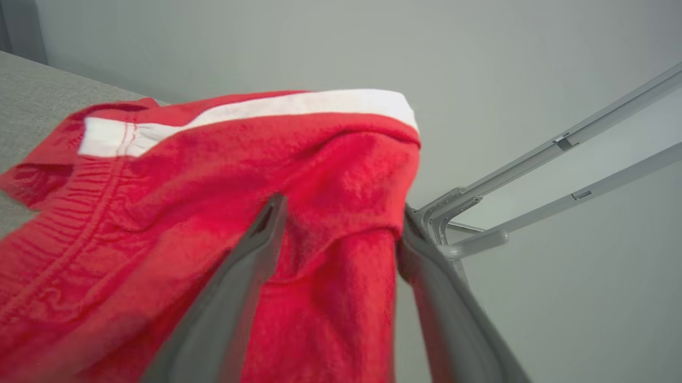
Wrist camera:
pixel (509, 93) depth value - 0.485 metres.
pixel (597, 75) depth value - 0.416 metres.
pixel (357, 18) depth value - 0.404 metres.
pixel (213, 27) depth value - 0.390 metres.
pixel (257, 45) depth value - 0.420 metres.
